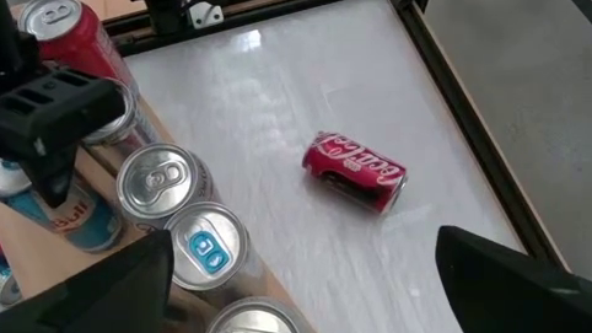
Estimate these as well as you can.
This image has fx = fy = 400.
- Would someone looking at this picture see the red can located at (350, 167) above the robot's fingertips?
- yes
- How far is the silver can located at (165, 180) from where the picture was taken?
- 25.9 centimeters
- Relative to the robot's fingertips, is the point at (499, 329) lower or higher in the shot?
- lower
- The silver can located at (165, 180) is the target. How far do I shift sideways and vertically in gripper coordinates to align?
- left: 7.7 centimeters, down: 3.2 centimeters
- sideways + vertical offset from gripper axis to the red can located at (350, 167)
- right: 8.8 centimeters, down: 9.2 centimeters
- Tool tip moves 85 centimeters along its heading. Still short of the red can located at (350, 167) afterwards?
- no
